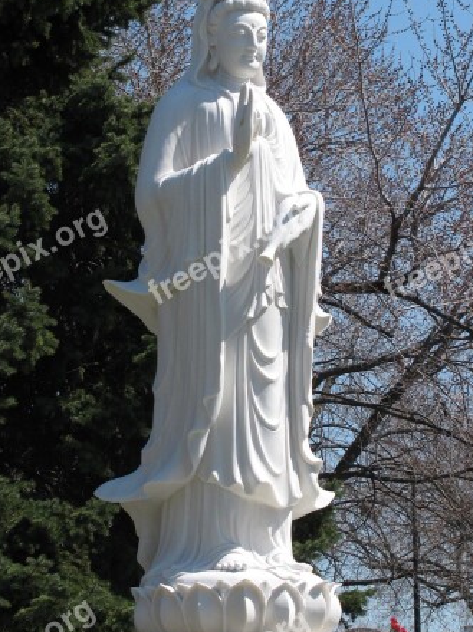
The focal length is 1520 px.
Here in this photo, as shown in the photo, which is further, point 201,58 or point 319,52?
point 319,52

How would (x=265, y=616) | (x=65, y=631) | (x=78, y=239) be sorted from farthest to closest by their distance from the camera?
(x=78, y=239) → (x=65, y=631) → (x=265, y=616)

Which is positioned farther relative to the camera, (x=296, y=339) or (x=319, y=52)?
(x=319, y=52)

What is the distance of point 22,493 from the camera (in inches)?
482

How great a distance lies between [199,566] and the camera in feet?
24.4

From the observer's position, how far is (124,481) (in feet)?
26.1

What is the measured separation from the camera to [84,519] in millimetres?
11856

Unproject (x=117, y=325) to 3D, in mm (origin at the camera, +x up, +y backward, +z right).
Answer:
(-80, -13069, -1026)

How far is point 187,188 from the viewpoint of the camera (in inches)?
311

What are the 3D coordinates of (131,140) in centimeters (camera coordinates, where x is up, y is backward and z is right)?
(150, -1296, -90)

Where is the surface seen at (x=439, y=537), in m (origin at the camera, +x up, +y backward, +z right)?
(-2.26, -15.43, 2.06)

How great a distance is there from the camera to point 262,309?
7866 mm

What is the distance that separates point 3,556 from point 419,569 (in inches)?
192

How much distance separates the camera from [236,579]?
7224mm

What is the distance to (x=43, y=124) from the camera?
1331 centimetres

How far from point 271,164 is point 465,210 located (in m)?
6.95

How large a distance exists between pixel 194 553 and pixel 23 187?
5.55 meters

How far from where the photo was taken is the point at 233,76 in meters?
8.34

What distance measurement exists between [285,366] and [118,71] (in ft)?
26.5

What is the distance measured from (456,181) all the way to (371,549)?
12.6 feet

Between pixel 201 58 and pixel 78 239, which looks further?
pixel 78 239

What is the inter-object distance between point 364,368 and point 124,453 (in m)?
2.67

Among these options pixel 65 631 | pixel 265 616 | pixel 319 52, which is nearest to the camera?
pixel 265 616
